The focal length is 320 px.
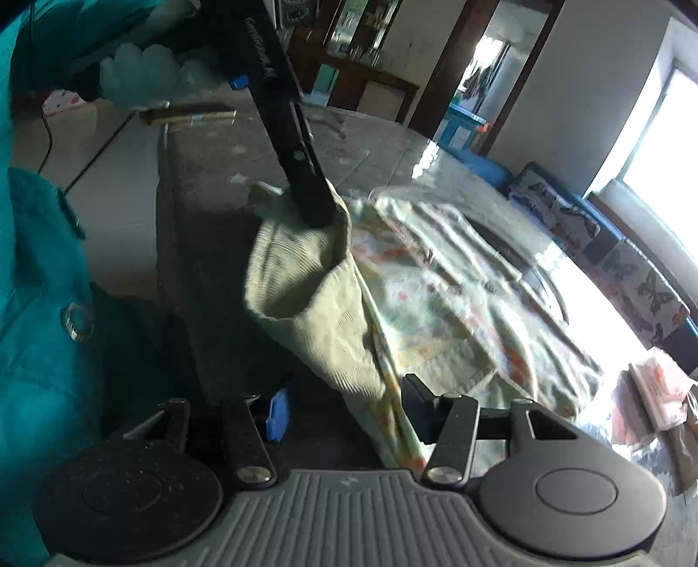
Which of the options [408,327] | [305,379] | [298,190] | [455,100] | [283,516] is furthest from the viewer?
[455,100]

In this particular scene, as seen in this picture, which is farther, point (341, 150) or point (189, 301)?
point (341, 150)

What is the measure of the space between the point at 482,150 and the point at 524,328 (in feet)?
7.54

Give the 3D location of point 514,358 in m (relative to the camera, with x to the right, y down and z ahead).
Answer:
(0.143, 0.049, 0.254)

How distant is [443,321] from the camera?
0.26 metres

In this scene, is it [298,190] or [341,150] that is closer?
[298,190]

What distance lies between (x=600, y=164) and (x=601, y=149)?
10.6cm

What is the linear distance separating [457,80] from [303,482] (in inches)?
126.31

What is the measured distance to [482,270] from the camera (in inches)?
14.28

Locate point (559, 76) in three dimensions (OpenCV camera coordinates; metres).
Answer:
(1.421, -1.539, 1.449)

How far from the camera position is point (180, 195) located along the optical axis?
27.5 cm

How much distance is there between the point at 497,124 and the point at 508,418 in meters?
2.52

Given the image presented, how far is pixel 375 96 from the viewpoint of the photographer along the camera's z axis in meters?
2.75

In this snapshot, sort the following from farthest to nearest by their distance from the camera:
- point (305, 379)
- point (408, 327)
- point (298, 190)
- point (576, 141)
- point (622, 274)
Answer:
point (576, 141) > point (622, 274) > point (408, 327) > point (305, 379) > point (298, 190)

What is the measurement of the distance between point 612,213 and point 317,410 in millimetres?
2340

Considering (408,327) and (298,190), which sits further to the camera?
(408,327)

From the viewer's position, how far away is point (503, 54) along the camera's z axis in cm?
297.4

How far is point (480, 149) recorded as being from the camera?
2130 mm

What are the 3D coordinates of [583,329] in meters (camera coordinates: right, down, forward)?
(0.341, 0.040, 0.384)

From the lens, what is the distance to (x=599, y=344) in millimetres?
375

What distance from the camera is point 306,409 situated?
17.7cm

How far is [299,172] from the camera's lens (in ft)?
0.48

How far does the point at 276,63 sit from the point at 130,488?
0.477ft
